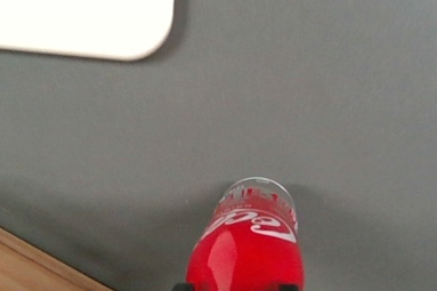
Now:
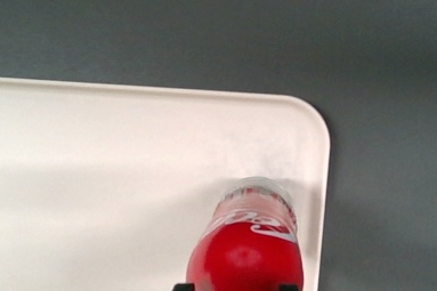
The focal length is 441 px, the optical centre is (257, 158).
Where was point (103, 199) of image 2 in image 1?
out of view
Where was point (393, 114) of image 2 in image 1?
out of view
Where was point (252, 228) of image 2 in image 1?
moved
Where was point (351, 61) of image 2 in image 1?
out of view
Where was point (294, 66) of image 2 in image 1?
out of view
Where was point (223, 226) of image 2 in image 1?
moved
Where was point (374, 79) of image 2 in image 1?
out of view
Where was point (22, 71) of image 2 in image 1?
out of view
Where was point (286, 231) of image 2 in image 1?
moved
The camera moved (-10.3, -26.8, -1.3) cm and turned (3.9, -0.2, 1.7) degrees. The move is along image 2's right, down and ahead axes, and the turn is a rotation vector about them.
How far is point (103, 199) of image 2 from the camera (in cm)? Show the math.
Match in image 1: out of view, so can't triangulate
Depth ≈ 33.3 cm
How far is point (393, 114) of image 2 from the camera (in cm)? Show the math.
Match in image 1: out of view, so can't triangulate
Depth ≈ 31.9 cm
